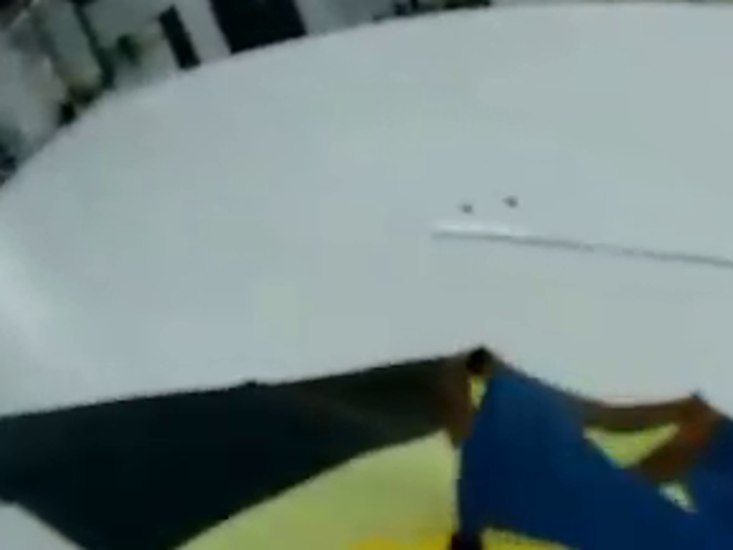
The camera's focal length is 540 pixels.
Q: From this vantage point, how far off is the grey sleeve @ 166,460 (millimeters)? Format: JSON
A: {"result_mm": 312}
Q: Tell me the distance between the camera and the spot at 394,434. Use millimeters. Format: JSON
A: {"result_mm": 266}
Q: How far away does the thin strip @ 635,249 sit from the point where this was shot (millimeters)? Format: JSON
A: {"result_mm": 308}
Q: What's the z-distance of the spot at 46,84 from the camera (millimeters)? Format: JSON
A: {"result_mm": 4572}
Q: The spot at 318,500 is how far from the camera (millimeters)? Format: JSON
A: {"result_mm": 251}
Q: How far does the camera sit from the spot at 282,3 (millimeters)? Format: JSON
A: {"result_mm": 2381}
